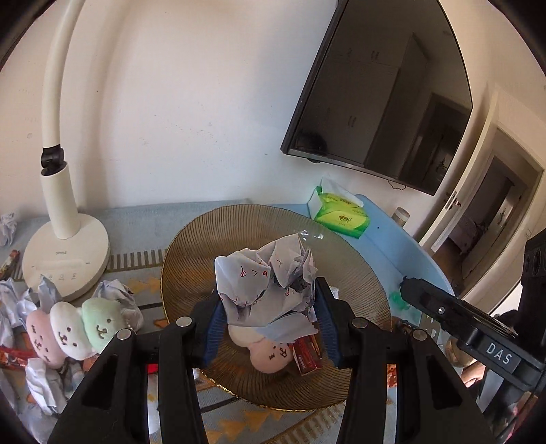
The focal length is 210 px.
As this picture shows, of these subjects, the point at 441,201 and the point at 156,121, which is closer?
the point at 156,121

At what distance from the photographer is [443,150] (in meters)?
0.544

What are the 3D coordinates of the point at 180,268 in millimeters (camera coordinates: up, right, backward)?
(-42, -93, -199)

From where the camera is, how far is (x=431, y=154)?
0.507 meters

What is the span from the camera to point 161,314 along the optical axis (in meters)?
0.201

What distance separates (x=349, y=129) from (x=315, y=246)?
0.643ft

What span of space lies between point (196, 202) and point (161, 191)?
0.233 ft

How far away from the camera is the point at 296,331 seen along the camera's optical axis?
102mm

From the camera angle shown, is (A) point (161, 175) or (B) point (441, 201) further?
(B) point (441, 201)

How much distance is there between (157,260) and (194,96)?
0.239 metres

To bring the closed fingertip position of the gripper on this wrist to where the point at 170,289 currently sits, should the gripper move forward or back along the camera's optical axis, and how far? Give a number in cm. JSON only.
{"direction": "forward", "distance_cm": 4.0}

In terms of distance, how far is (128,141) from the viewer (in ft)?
0.778

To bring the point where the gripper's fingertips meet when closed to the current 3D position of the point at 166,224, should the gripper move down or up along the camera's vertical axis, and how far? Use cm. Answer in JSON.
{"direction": "up", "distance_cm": 4.0}

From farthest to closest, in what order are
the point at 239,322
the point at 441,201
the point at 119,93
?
the point at 441,201 > the point at 119,93 > the point at 239,322

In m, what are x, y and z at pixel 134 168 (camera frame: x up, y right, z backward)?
(0.094, -0.213, -0.270)

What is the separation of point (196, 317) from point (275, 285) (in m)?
0.040

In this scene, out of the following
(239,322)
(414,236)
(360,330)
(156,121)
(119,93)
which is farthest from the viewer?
(414,236)

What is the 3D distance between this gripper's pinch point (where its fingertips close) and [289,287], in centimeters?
3.5

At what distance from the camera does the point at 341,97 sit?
0.243 metres

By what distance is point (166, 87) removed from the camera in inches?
8.50

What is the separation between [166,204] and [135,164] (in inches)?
3.81

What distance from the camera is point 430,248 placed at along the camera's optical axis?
6.795 feet

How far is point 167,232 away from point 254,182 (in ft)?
0.649

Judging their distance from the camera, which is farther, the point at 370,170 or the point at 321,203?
the point at 321,203

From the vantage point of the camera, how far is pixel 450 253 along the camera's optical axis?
300.6 cm

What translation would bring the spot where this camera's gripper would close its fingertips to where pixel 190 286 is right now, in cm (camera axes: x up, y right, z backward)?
(-2.8, -8.6, -7.7)

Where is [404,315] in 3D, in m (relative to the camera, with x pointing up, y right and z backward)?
(-0.167, 0.255, -0.315)
